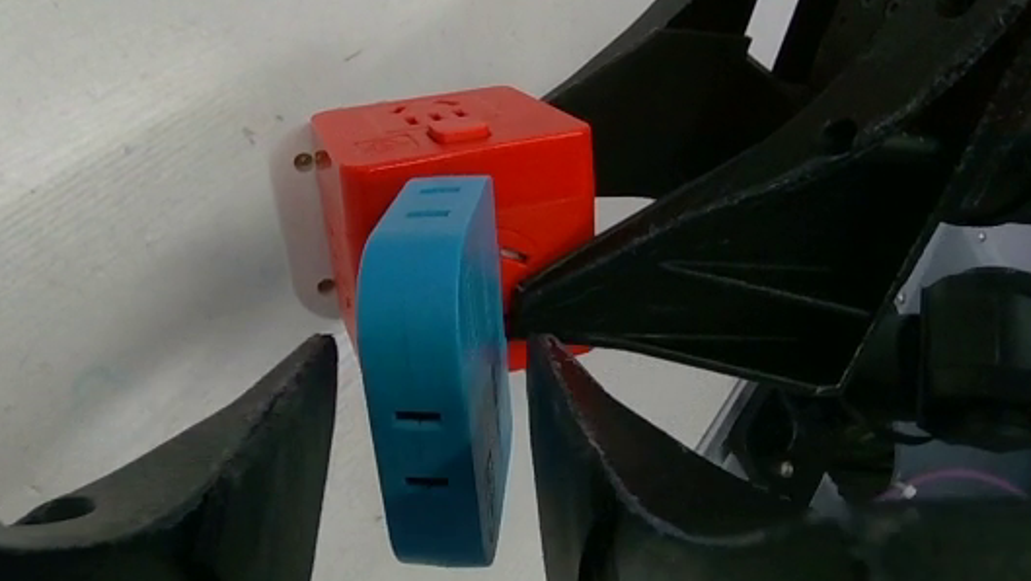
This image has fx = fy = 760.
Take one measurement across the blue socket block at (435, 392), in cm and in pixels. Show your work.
True span ≈ 6.9 cm
Endpoints: (419, 179), (448, 564)
Span in pixels = √((448 − 419)² + (564 − 179)²) = 386 px
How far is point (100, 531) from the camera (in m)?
0.07
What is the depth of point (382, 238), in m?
0.12
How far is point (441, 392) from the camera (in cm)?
11.6
